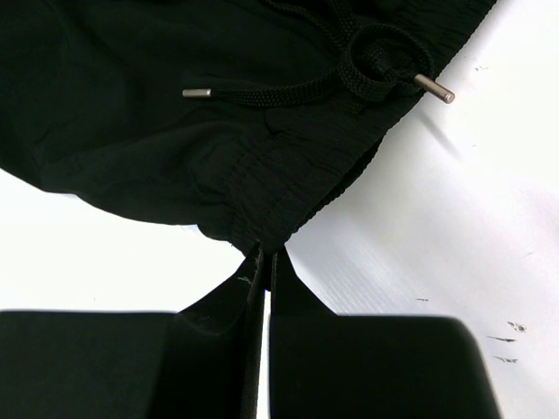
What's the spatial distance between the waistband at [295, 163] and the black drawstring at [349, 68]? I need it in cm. about 5.3 cm
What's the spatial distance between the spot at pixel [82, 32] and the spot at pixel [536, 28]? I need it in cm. about 26.0 cm
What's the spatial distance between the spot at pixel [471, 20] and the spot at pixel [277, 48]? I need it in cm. about 10.5 cm
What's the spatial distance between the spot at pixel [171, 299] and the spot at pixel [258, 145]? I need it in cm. about 12.7 cm
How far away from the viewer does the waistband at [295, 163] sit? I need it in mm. about 176 mm
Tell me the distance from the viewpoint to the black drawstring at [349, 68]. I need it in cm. about 17.2 cm
